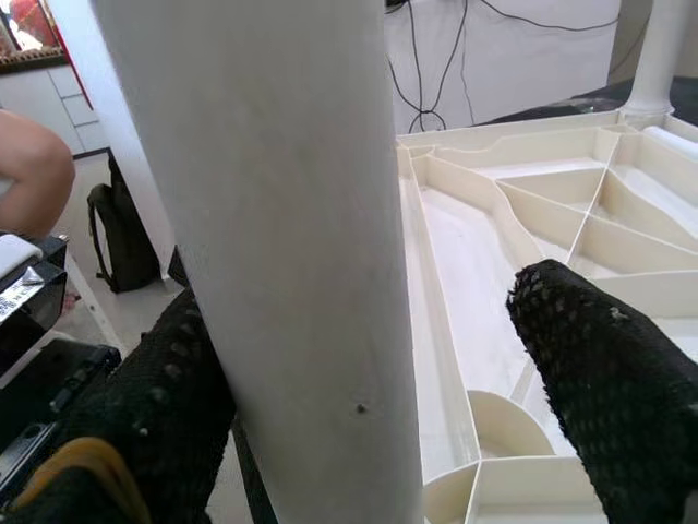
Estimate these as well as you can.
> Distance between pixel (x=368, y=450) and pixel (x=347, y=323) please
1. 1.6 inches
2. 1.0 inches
2. 1.0 inches
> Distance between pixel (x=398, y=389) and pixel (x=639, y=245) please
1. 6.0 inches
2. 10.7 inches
2. 10.7 inches
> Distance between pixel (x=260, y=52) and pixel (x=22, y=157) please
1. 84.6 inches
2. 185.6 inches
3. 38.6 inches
3. 38.6 inches
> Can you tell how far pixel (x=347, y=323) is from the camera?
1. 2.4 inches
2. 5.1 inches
1. 2.4 inches
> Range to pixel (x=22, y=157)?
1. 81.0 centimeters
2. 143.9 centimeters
1. 81.0 centimeters
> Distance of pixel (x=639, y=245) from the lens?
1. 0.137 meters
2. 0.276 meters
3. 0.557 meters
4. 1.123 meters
2. 0.276 meters
